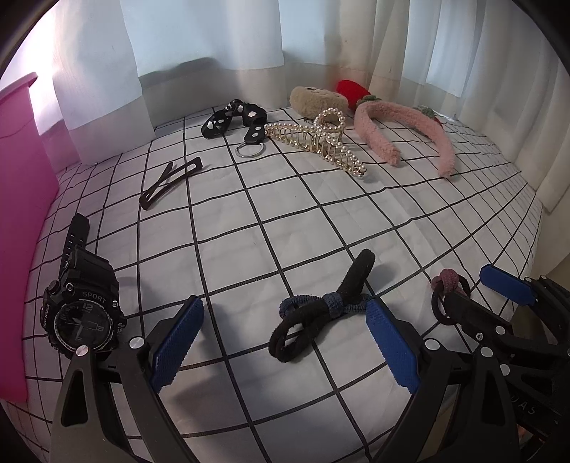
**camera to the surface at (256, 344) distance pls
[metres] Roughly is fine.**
Close to 0.11 m.

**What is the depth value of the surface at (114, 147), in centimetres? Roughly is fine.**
21 cm from the camera.

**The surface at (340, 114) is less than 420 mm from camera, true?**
Yes

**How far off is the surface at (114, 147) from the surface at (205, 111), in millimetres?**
approx 150 mm

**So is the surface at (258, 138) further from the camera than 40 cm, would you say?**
No

